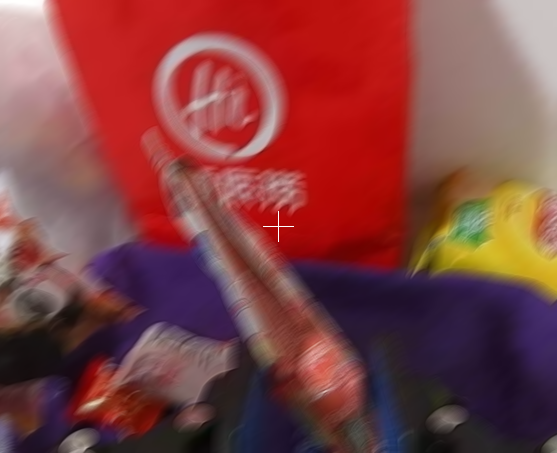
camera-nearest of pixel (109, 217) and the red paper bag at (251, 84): the red paper bag at (251, 84)
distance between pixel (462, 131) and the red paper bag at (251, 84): 0.20m
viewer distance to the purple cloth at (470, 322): 0.23m
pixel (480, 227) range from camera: 0.26m
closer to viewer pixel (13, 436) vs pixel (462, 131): pixel (13, 436)
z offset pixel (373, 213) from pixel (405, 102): 0.05m
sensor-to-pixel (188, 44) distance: 0.20m
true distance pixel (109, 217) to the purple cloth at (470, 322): 0.32m
